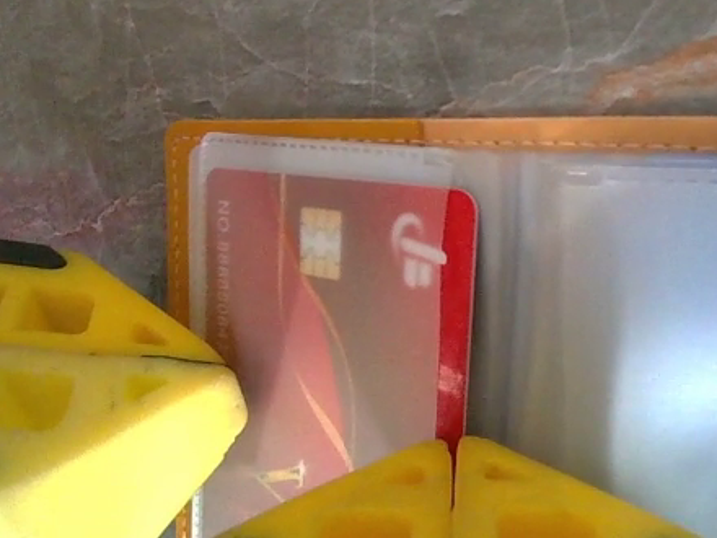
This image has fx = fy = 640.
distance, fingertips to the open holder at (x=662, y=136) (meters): 0.06
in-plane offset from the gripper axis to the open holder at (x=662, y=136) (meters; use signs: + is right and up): [0.03, 0.05]
